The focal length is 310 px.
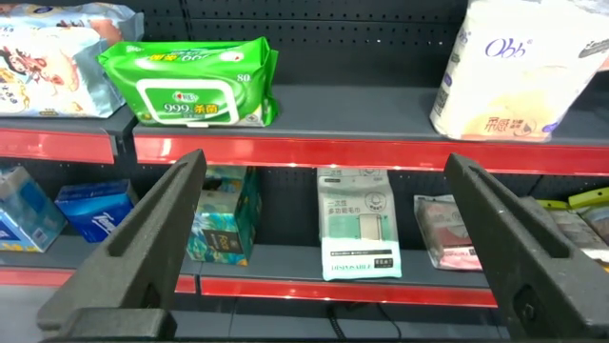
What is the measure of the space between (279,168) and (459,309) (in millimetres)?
718

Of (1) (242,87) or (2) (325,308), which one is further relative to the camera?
(2) (325,308)

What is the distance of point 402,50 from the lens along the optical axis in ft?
2.029

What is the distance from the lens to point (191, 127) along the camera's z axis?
1.375 ft

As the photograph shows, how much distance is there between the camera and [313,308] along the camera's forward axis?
3.203 ft

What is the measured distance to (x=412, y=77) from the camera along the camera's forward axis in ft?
1.809

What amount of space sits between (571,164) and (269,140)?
1.329ft

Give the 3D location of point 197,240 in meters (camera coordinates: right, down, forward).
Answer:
(-0.219, 0.130, 0.638)

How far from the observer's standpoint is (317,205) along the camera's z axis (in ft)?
2.625

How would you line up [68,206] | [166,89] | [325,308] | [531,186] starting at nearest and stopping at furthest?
[166,89] < [68,206] < [531,186] < [325,308]

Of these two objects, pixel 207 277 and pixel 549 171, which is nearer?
pixel 549 171

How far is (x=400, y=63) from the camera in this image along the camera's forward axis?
1.948 ft

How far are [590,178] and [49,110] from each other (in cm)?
116.1

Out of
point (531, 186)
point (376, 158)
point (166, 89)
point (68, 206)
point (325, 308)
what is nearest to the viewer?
point (166, 89)

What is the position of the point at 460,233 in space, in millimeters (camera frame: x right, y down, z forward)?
(362, 135, 741)

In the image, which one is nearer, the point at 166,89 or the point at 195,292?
the point at 166,89

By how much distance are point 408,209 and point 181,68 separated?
655 millimetres

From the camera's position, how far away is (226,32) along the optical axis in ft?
2.003

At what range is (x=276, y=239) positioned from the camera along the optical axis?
0.755 m

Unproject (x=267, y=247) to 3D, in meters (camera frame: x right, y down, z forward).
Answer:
(-0.088, 0.166, 0.740)

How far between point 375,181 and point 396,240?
5.63 inches

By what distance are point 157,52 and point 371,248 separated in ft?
1.765

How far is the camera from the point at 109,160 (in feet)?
1.375
